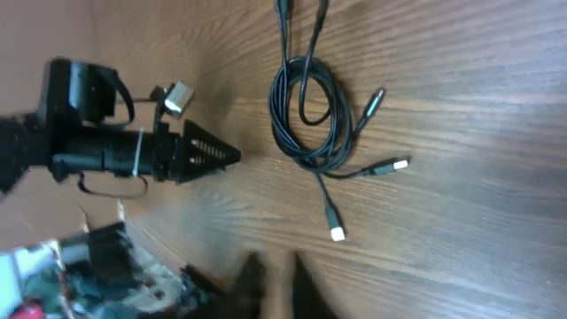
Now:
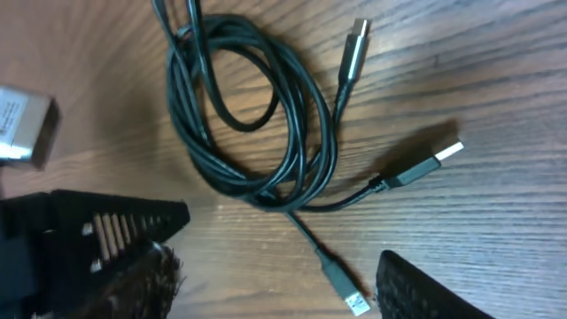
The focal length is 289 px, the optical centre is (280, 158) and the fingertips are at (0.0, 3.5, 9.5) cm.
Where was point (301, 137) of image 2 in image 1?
[335, 137]
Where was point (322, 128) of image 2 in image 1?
[346, 135]
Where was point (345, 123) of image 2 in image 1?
[360, 136]
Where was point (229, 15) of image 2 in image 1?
[318, 61]
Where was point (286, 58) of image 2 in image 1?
[339, 95]
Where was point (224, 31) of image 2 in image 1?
[315, 69]
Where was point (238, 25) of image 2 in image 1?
[321, 69]
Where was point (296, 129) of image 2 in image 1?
[333, 132]
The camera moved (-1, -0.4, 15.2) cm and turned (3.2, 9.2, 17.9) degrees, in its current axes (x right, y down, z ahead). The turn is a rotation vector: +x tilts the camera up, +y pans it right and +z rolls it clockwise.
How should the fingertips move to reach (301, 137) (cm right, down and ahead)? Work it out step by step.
Same point in image 1: (335, 137)
Lens distortion: small
With the camera's turn undone = (335, 137) rotated by (-3.2, -9.2, -17.9) degrees = (282, 145)
Parallax in x = 282 - 301 = -19 px
Pixels from centre = 282 - 280 = 2 px
Depth = (focal length × move right - pixels from centre × move ahead) / parallax = (289 × (-1) - 2 × 15.2) / (-19) = (-289 - 30.4) / (-19) = -319.4 / (-19) = 16.8 cm
Right of the camera = (x - centre x) × depth / focal length = (301 - 280) × 16.8 / 289 = 1.2 cm
Down from the camera = (y - centre y) × depth / focal length = (137 - 158) × 16.8 / 289 = -1.2 cm
From the fingertips = (right, down, depth) - fingertips = (1.2, -1.2, 16.8) - (0.0, 3.5, 9.5) = (1.2, -4.7, 7.3) cm
Between the fingers? no
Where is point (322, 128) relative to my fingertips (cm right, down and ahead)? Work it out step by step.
Same point in image 1: (346, 135)
Lens distortion: small
With the camera's turn undone = (346, 135) rotated by (-3.2, -9.2, -17.9) degrees = (292, 140)
Parallax in x = 292 - 322 = -30 px
Pixels from centre = 292 - 280 = 12 px
Depth = (focal length × move right - pixels from centre × move ahead) / parallax = (289 × (-1) - 12 × 15.2) / (-30) = (-289 - 182.4) / (-30) = -471.4 / (-30) = 15.7 cm
Right of the camera = (x - centre x) × depth / focal length = (322 - 280) × 15.7 / 289 = 2.3 cm
Down from the camera = (y - centre y) × depth / focal length = (128 - 158) × 15.7 / 289 = -1.6 cm
From the fingertips = (right, down, depth) - fingertips = (2.3, -1.6, 15.7) - (0.0, 3.5, 9.5) = (2.3, -5.1, 6.2) cm
Between the fingers? no
